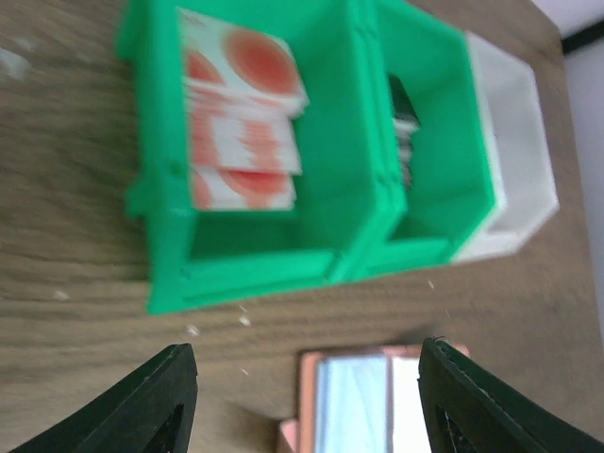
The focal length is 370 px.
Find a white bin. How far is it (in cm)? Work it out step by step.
Location: (504, 79)
Endpoints: (504, 254), (516, 58)
Size in the image = √((516 - 504)² + (254 - 58)²) = 196 px
Physical size ≈ 18.8 cm
Depth = focal length · physical size / size in the image = 370 · 18.8 / 196 = 35.5 cm
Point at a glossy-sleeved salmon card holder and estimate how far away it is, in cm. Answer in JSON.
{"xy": [246, 65], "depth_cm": 22.2}
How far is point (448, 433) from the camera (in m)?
0.08
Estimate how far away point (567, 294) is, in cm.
52.9
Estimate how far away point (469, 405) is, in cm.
7.1
